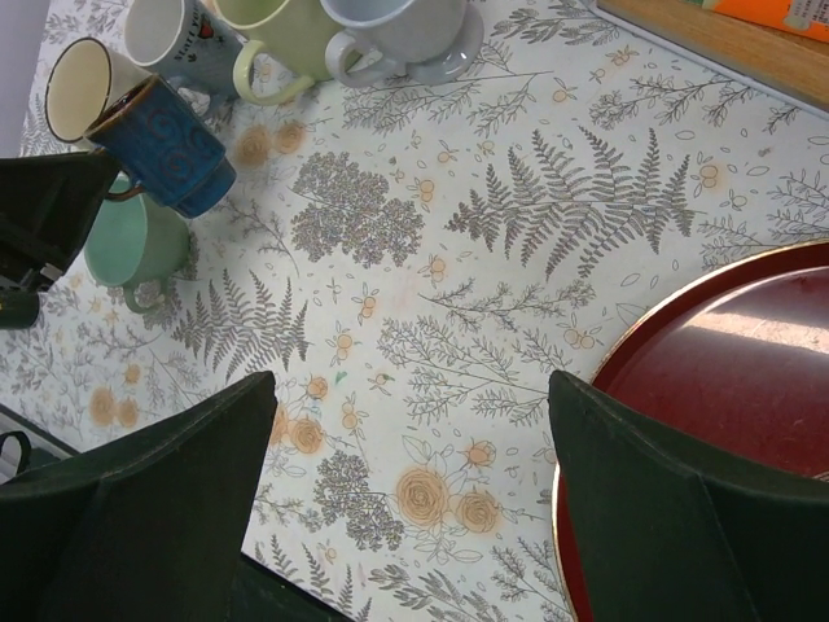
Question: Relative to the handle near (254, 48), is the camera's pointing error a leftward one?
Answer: no

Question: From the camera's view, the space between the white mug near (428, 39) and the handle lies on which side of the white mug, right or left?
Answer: left

